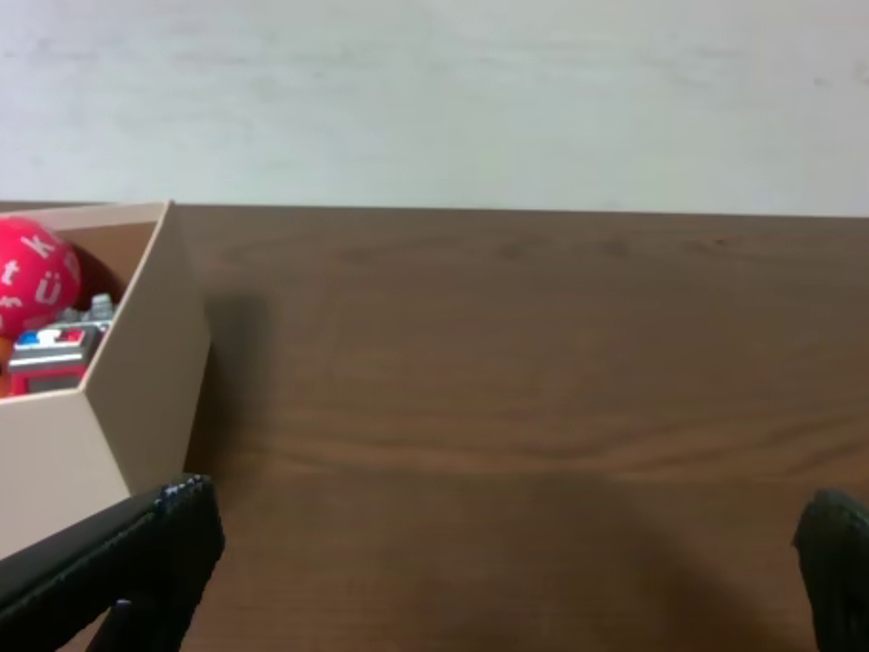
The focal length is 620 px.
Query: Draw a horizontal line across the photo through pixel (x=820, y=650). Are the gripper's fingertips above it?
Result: yes
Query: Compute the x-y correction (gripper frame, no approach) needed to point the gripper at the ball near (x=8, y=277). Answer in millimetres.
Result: 252 left; 44 down
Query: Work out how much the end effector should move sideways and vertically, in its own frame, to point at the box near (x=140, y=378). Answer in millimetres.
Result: 163 left; 72 down
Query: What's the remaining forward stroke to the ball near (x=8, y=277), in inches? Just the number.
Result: 8.5
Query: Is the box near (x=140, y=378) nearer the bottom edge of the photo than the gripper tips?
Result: no
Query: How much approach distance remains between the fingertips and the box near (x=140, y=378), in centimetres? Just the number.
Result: 16.3
